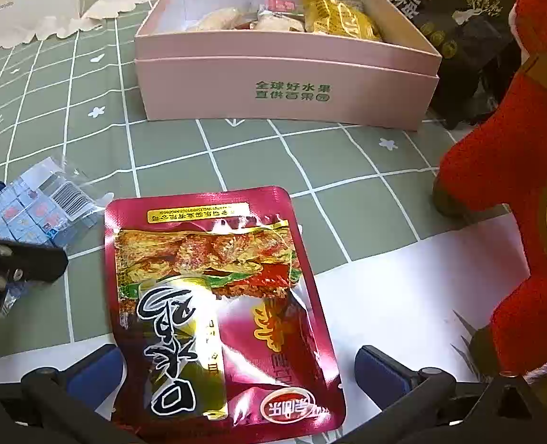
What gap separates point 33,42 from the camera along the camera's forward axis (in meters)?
0.332

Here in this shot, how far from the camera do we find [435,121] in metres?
0.263

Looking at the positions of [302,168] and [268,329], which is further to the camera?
[302,168]

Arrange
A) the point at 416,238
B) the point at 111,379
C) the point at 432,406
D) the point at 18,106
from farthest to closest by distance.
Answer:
1. the point at 18,106
2. the point at 416,238
3. the point at 111,379
4. the point at 432,406

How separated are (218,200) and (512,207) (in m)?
0.158

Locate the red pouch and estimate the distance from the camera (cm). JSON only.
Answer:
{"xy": [215, 305], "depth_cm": 14.4}

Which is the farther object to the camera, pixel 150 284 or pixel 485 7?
pixel 485 7

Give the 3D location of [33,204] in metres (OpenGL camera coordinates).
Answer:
(-0.132, 0.014, -0.165)

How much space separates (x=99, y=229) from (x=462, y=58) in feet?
0.911

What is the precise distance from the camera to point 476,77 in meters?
0.219

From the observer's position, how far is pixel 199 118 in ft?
0.768

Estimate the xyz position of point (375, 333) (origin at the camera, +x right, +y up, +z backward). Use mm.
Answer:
(49, -51, -156)

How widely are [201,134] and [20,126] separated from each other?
157 millimetres

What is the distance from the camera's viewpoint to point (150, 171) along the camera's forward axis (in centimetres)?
20.3

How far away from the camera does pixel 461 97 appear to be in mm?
237

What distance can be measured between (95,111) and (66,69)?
101mm

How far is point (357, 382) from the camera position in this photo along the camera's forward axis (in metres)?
0.132

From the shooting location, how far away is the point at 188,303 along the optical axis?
0.470ft
